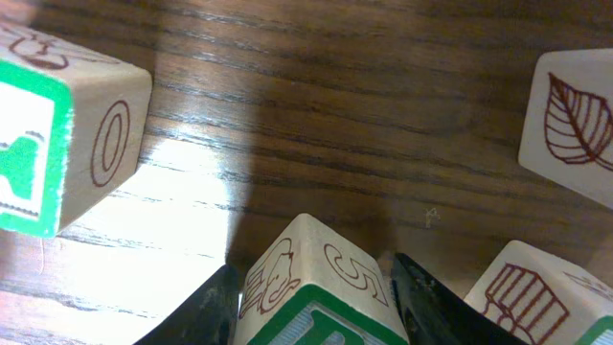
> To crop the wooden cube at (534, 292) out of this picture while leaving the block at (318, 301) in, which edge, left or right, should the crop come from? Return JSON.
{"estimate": "right"}
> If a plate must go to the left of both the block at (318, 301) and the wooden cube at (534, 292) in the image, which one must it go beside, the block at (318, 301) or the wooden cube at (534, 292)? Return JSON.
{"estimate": "the block"}
